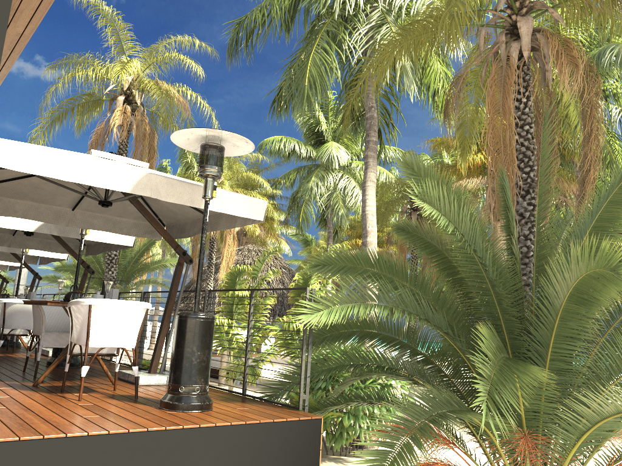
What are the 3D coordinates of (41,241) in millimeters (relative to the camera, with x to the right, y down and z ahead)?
(-4669, 320, 9312)

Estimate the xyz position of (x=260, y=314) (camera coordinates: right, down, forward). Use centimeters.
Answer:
(-141, 259, 1517)

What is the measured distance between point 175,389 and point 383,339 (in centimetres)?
277

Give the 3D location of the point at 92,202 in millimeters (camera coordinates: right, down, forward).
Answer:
(-2585, -241, 6375)

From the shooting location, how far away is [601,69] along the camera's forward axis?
17.3 m

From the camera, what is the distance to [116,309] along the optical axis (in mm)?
4331

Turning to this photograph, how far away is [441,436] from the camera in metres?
5.59

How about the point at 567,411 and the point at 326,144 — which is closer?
the point at 567,411

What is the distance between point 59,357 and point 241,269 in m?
8.72

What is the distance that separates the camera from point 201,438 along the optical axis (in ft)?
11.5

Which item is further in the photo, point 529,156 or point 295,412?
point 529,156

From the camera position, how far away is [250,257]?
79.6 feet

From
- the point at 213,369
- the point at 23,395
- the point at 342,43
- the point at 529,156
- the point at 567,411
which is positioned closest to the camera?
the point at 23,395

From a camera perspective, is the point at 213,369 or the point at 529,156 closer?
the point at 529,156

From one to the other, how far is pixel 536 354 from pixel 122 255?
57.5 ft

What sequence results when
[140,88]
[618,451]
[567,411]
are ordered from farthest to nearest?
[140,88], [567,411], [618,451]

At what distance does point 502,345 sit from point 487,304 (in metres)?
1.48

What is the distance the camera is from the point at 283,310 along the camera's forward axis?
22.5 m

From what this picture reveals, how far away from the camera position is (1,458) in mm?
2783

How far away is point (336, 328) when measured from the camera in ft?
21.1

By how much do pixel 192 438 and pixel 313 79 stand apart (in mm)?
10432

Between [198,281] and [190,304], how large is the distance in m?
19.3

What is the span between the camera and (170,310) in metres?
5.82
